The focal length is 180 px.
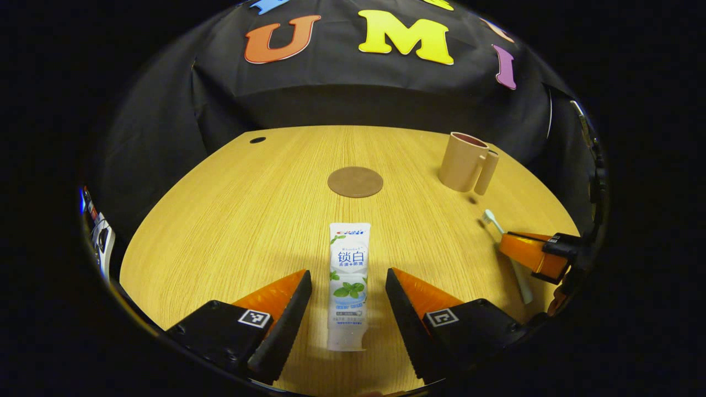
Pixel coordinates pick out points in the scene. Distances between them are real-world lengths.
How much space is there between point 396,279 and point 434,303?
0.043 meters

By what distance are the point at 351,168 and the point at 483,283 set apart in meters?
0.292

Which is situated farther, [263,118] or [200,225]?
[263,118]

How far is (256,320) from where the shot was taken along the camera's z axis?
6.1 cm

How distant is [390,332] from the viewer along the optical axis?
11.1 centimetres

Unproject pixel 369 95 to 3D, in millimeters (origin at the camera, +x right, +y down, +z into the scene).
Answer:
(60, -401, 478)

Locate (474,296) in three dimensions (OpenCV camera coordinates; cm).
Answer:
(13.1, 11.4, 12.7)

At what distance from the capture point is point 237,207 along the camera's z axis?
8.93 inches

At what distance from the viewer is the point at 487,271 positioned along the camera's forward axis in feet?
0.488

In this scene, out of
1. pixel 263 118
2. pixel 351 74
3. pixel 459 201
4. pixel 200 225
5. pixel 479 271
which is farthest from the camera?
pixel 263 118

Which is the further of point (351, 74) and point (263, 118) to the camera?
point (263, 118)

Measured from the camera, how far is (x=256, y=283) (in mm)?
141

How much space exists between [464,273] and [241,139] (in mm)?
676

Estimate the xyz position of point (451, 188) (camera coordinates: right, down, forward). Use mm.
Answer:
(177, -28, 274)

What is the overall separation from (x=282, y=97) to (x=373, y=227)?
0.569 metres

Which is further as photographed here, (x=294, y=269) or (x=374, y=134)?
(x=374, y=134)

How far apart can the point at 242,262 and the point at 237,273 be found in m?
0.016

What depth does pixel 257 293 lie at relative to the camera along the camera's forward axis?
0.097m

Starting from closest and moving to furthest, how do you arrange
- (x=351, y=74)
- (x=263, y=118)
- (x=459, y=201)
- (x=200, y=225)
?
1. (x=200, y=225)
2. (x=459, y=201)
3. (x=351, y=74)
4. (x=263, y=118)

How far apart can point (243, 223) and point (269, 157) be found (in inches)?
8.39

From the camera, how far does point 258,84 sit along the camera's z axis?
0.411 metres

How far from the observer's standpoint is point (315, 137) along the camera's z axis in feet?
1.514

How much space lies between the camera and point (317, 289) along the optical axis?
0.147 m
